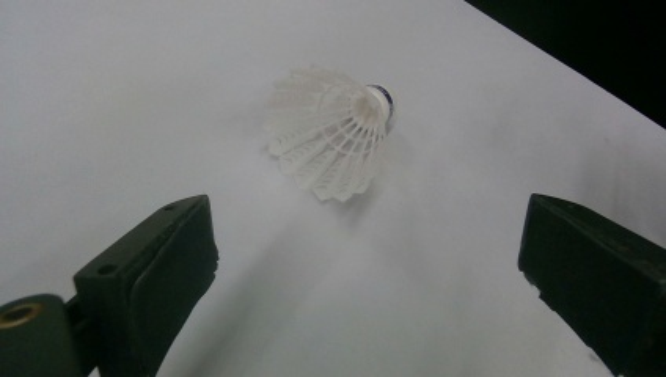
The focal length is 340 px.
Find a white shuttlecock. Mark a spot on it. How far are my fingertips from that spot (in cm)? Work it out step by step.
Where the fingertips would meet: at (362, 211), depth ≈ 11.4 cm
White shuttlecock: at (329, 117), depth ≈ 20.9 cm
Forward = object depth − fingertip depth = 20.9 − 11.4 = 9.5 cm
Right of the fingertips ≈ -1.2 cm
Down from the fingertips ≈ -5.1 cm
Distance = √(forward² + right² + down²) = √(9.5² + (-1.2)² + (-5.1)²) = 10.8 cm
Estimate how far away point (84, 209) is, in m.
0.141
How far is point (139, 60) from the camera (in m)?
0.191
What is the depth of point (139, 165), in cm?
15.8
